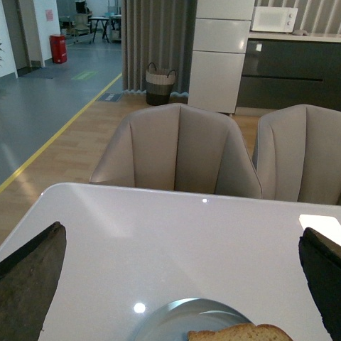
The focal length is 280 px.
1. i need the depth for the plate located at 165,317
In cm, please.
about 42.8 centimeters
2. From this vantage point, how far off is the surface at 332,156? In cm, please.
about 88.0 centimeters
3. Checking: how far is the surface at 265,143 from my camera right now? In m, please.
about 0.829 meters
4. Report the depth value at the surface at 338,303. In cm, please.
about 8.2 centimeters
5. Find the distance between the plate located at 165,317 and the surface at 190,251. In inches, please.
about 6.3 inches
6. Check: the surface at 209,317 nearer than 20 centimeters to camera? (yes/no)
no
